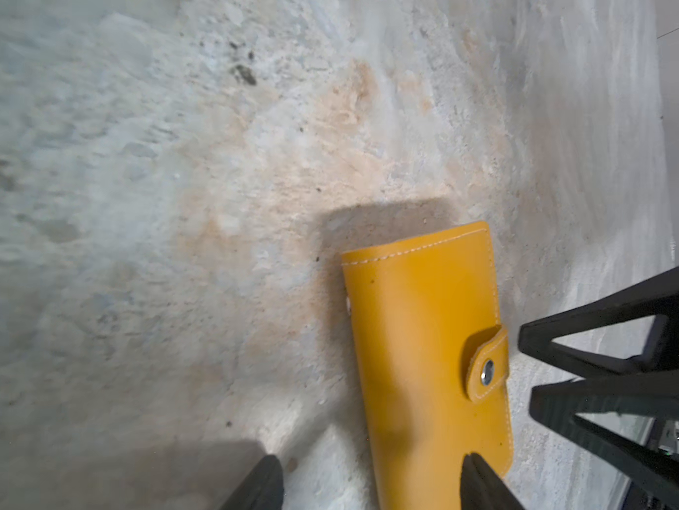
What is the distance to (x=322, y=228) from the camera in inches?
4.41

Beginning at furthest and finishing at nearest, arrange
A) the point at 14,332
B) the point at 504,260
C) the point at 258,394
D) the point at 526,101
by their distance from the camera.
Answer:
1. the point at 526,101
2. the point at 504,260
3. the point at 258,394
4. the point at 14,332

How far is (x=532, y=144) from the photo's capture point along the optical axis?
205 millimetres

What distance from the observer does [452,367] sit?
0.369 ft

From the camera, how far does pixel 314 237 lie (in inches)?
4.33

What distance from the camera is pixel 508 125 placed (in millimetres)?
189

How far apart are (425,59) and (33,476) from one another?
0.177 metres

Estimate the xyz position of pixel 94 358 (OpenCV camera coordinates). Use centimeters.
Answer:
(-5.4, 2.2, 7.7)

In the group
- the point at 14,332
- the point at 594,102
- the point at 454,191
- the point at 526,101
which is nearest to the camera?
the point at 14,332

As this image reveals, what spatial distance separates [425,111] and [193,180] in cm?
10.3

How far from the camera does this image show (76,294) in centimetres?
7.7

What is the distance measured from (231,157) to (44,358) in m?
0.060

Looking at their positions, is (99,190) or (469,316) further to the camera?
(469,316)

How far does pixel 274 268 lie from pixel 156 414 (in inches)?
1.77

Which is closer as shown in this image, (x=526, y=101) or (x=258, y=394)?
(x=258, y=394)

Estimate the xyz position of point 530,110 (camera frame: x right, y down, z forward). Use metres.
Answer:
(0.122, -0.085, 0.206)

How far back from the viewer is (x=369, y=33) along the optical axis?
0.132 metres

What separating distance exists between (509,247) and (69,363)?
0.626ft

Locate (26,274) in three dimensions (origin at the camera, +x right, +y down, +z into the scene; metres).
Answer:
(-0.063, 0.004, 0.073)

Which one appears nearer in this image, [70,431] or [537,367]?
[70,431]

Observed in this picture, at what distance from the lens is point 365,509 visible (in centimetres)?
11.1

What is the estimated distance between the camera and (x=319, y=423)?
104 millimetres
